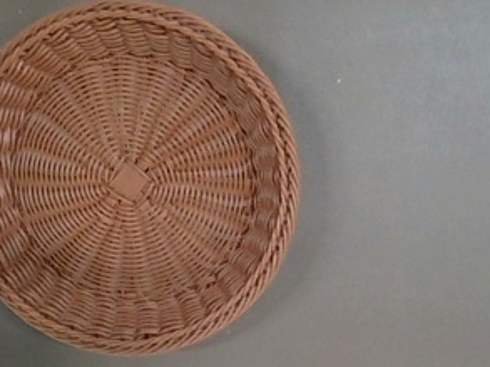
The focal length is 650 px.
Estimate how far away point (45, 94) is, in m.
0.564
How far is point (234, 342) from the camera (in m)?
0.619
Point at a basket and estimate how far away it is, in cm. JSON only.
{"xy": [126, 173], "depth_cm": 57.3}
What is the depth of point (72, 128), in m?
0.570
